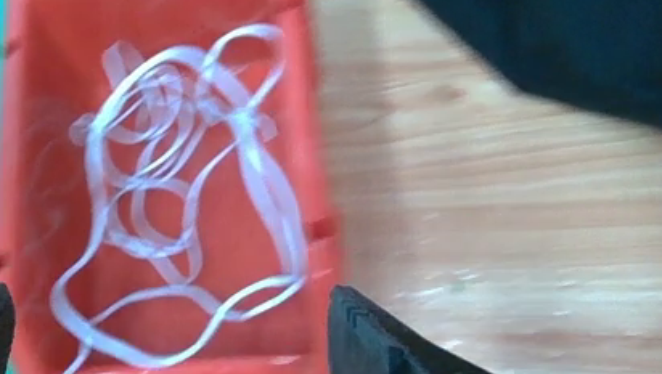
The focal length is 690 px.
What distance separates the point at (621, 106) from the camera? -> roughly 297 mm
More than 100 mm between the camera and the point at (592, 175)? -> yep
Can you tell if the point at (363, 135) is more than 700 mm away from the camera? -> nope
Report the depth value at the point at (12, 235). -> roughly 230 mm
